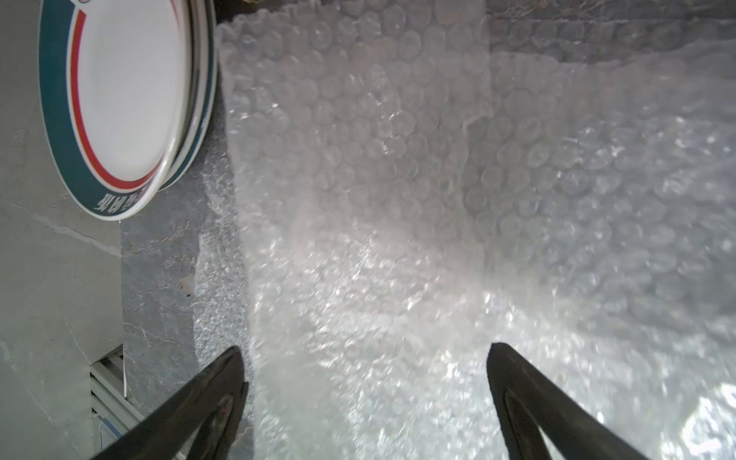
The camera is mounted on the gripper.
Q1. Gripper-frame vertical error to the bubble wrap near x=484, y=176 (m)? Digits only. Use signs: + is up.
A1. 0.051

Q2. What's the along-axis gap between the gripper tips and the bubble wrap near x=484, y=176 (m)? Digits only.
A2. 0.060

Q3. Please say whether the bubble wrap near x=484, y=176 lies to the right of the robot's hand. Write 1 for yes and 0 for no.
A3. 1

